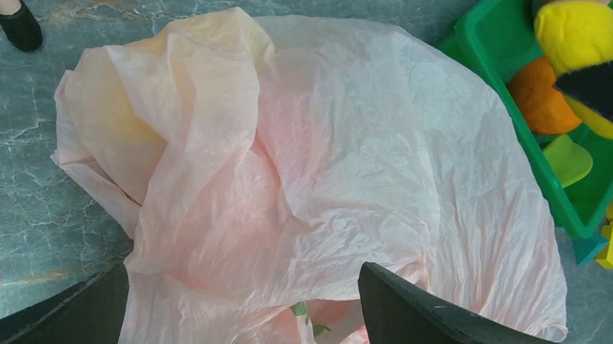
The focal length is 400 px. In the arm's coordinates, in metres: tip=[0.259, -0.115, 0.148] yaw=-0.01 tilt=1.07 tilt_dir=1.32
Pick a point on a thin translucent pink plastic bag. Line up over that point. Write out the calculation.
Thin translucent pink plastic bag: pixel (289, 147)
Going straight down, the gripper lands at: (186, 276)
Gap right in the picture ≈ 0.040 m
Gap up in the picture ≈ 0.064 m
Picture right, in the arm's axes = (cos(yaw), sin(yaw)) = (cos(-0.01), sin(-0.01)) = (1.000, -0.010)
Picture up, in the arm's axes = (-sin(yaw), cos(yaw)) = (0.010, 1.000)
Move = gap right * picture right + gap up * picture up = 0.040 * (1.000, -0.010) + 0.064 * (0.010, 1.000) = (0.041, 0.064) m
Target = tip + move = (0.259, -0.115) + (0.041, 0.064) = (0.300, -0.051) m
Length of the move = sqrt(0.041^2 + 0.064^2) = 0.076 m
Lined up before the move (within 0.02 m)? 0.076 >= 0.02, so no
